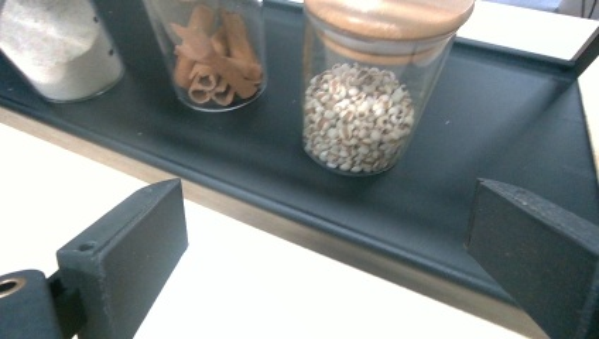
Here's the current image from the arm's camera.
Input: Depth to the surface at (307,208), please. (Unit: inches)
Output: approximately 6.1 inches
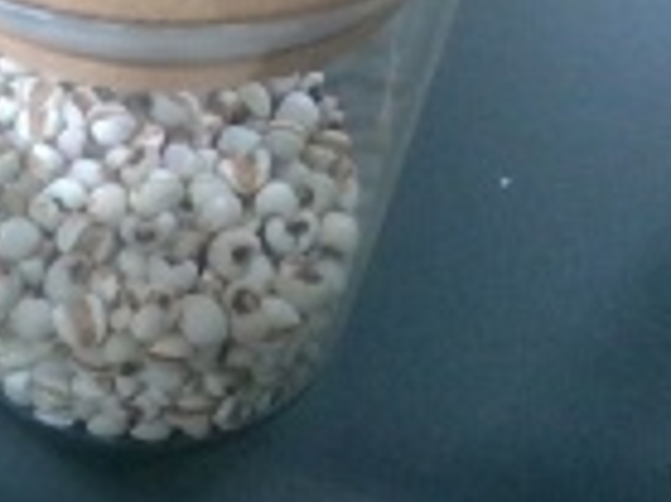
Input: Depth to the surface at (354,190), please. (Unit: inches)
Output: approximately 4.5 inches
